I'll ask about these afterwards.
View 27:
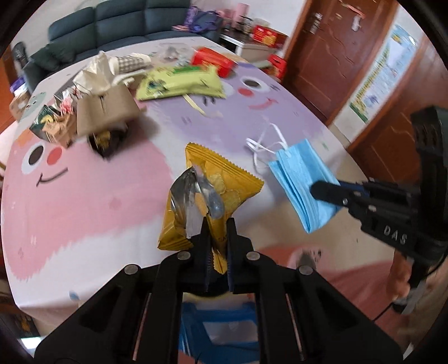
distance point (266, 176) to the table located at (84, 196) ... 220 mm
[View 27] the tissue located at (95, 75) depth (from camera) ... 193 mm
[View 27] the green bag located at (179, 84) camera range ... 252 mm
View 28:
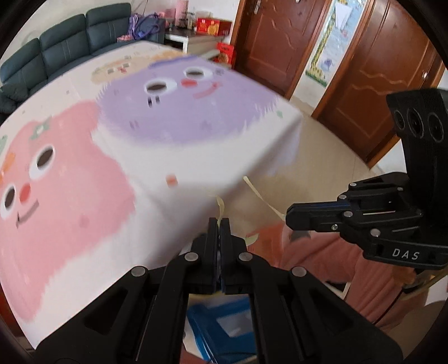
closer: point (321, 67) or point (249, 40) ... point (321, 67)
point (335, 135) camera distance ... 1674 mm
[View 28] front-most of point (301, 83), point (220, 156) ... point (220, 156)
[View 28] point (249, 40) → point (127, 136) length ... 2335 mm
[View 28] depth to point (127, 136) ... 217 mm
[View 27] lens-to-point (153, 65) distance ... 316 mm
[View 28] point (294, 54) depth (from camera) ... 1521 mm
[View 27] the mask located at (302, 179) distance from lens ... 161 mm
